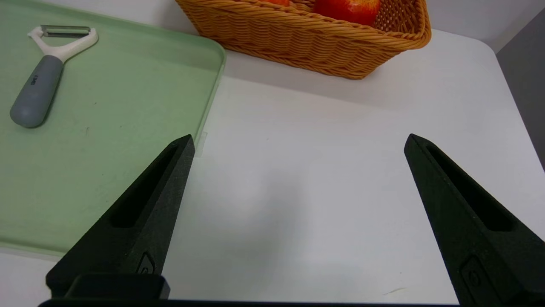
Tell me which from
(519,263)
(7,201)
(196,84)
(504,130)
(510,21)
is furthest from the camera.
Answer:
(510,21)

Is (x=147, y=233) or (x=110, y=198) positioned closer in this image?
(x=147, y=233)

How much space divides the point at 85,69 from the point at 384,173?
0.343 meters

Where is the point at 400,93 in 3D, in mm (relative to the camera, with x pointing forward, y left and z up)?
(361, -165, 82)

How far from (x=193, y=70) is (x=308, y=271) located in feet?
0.821

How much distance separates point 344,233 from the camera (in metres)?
0.252

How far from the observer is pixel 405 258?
0.249 m

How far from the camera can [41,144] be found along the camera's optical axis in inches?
9.86

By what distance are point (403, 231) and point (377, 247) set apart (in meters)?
0.033

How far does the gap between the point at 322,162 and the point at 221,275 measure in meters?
0.144

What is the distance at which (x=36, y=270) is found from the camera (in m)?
0.202

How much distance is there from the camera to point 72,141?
25.7 centimetres

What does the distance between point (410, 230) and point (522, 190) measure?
0.520ft

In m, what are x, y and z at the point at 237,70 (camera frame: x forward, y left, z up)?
(0.337, 0.046, 0.103)

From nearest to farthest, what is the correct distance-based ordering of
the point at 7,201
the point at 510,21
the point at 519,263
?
1. the point at 519,263
2. the point at 7,201
3. the point at 510,21

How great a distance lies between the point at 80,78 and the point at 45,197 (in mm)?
136

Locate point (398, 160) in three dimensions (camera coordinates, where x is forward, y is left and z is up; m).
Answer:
(0.305, -0.137, -0.005)

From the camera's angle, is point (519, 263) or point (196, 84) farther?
point (196, 84)

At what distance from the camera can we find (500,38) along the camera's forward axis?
459 millimetres

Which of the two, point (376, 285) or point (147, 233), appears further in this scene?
point (376, 285)

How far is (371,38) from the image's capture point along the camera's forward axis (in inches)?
10.63

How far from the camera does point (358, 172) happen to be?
288 millimetres

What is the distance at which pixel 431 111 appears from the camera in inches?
13.86
